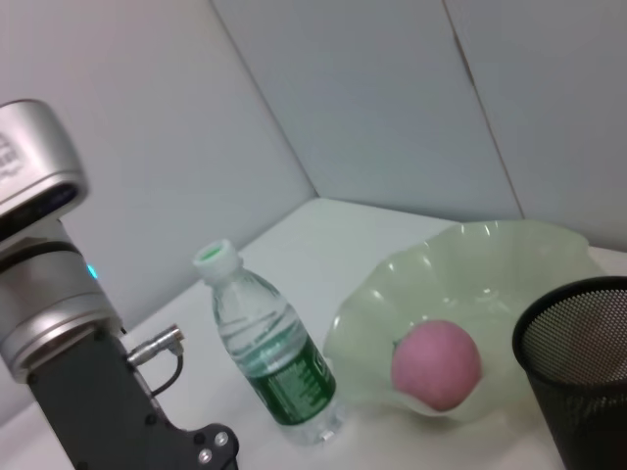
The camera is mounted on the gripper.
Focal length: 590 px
- How far into the scene is the spot at <596, 99>, counting from the camera?
A. 45.0 cm
B. 9.7 cm
C. 4.5 cm
D. 20.9 cm
- A. 45.0 cm
- I want to know how far the plate at <491, 294> is from the camera.
A. 32.9 cm
B. 51.7 cm
C. 21.0 cm
- B. 51.7 cm
- In this picture, how far from the camera is the bottle at <272, 359>?
A. 22.2 cm
B. 5.7 cm
C. 11.2 cm
D. 43.9 cm
- D. 43.9 cm
